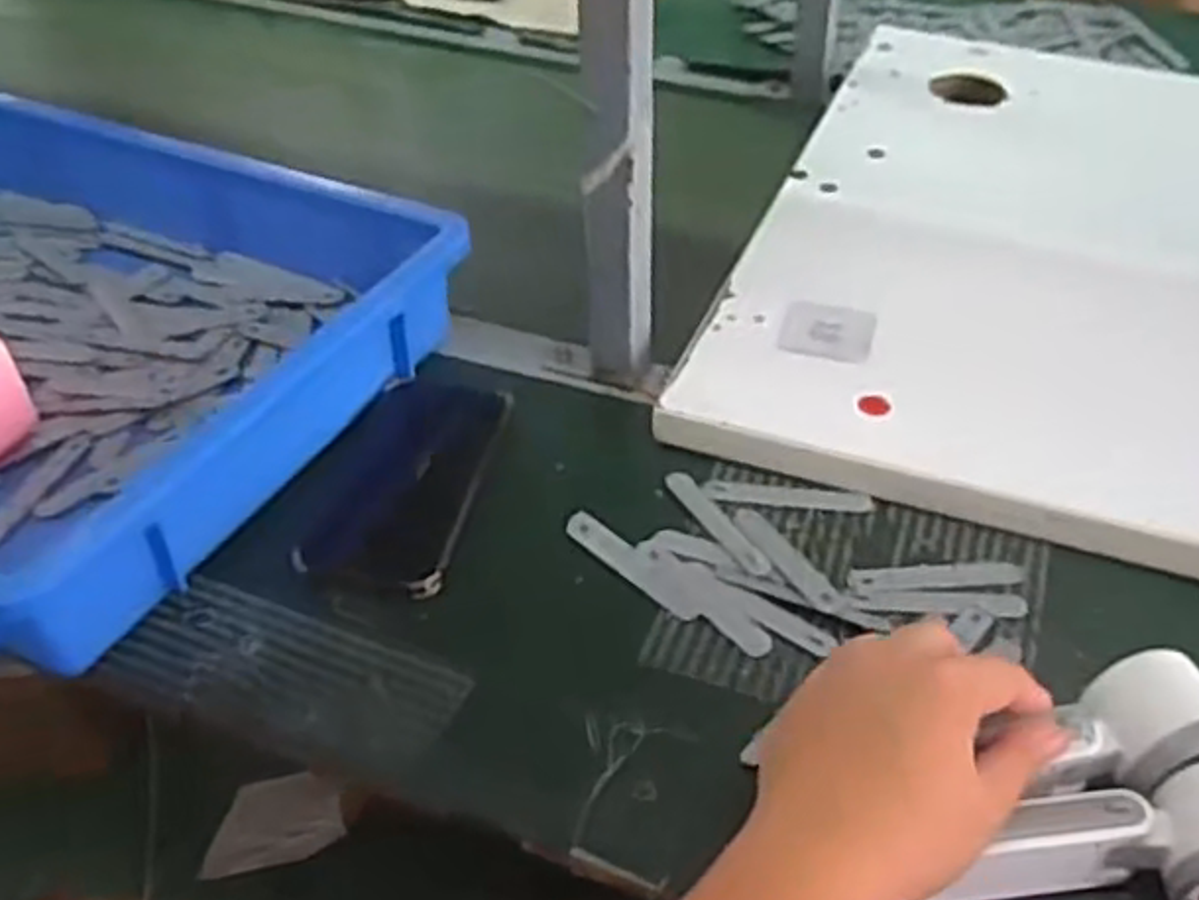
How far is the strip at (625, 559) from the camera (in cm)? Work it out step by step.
Opposite edges: (569, 516), (701, 615)
Real size parallel to the image plane ≈ 9.1 cm
Size in the image = sqrt((701 - 569)^2 + (615 - 516)^2) = 165 px
Focal length ≈ 1150 px
Distance = focal length * real size / size in the image = 1150 * 9.1 / 165 = 63.4 cm
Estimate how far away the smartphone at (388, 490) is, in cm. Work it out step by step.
Opposite edges: (439, 381), (358, 591)
Real size parallel to the image plane ≈ 13.2 cm
Size in the image = sqrt((439 - 358)^2 + (591 - 381)^2) = 225 px
Distance = focal length * real size / size in the image = 1150 * 13.2 / 225 = 67.5 cm
